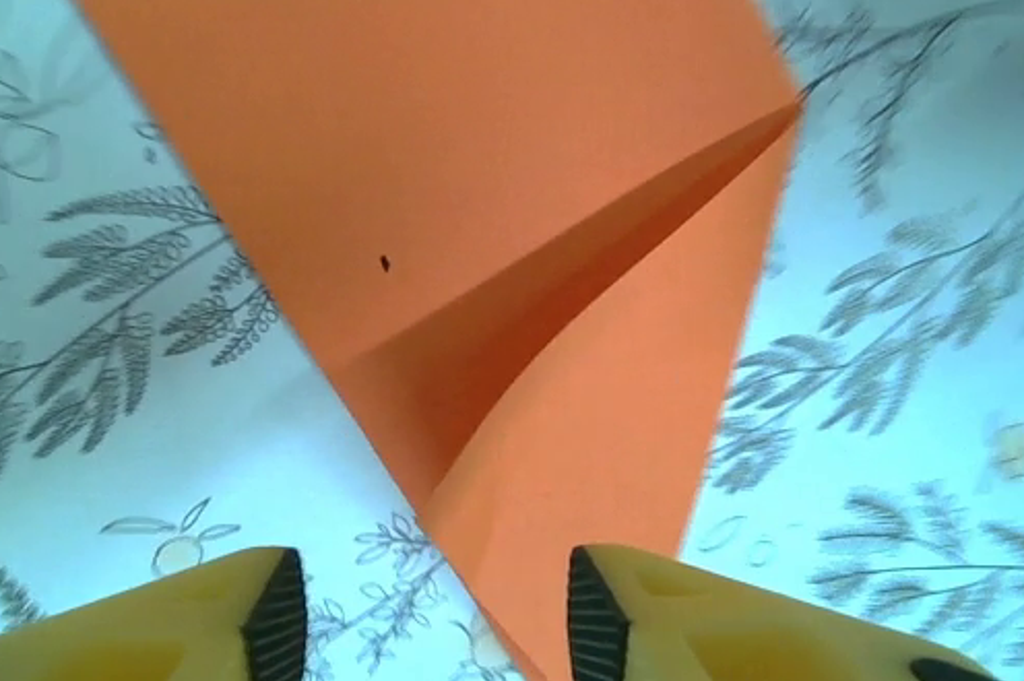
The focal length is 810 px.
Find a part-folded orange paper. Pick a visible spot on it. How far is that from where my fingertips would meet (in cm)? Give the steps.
Where the fingertips would meet: at (437, 580), depth ≈ 9.4 cm
Part-folded orange paper: at (440, 31), depth ≈ 14.0 cm
Forward = object depth - fingertip depth = 14.0 - 9.4 = 4.6 cm
Right of the fingertips ≈ 0.1 cm
Down from the fingertips ≈ -7.9 cm
Total distance = sqrt(forward^2 + right^2 + down^2) = sqrt(4.6^2 + 0.1^2 + (-7.9)^2) = 9.1 cm
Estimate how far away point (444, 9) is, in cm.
14.0
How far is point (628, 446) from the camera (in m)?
0.158
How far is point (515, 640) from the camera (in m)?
0.158
